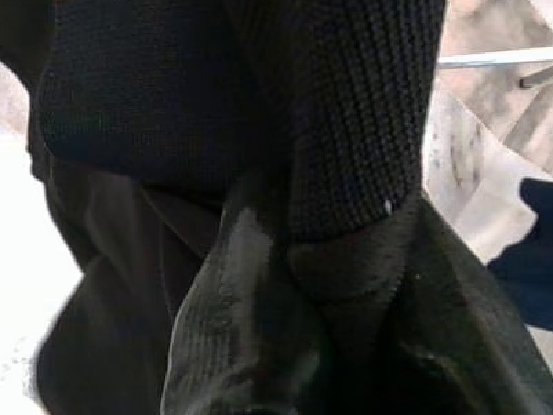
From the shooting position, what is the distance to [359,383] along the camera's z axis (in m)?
0.063

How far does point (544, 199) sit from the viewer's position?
1.015 meters

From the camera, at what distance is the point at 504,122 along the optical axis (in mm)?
1212

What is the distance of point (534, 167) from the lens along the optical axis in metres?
1.281

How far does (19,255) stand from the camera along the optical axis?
752mm

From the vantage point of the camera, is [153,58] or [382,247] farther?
[153,58]

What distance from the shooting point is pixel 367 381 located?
0.206 ft

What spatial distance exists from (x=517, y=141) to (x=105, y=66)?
127.5 centimetres

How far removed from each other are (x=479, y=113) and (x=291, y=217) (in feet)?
3.918

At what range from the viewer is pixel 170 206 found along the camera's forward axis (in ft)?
0.368

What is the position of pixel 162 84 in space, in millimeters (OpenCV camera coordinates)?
(-20, -22, 96)

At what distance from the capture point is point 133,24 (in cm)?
9.6

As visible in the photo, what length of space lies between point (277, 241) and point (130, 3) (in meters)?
0.057

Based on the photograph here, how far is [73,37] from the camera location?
9.9 cm

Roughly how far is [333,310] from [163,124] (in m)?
0.053

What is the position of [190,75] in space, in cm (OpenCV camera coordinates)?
(-1.5, -2.3, 9.5)

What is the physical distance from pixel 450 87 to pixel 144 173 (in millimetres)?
1099

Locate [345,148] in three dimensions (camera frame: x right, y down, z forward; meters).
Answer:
(0.007, -0.006, 0.056)

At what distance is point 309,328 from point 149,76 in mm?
59

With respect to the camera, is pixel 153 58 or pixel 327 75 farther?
pixel 153 58
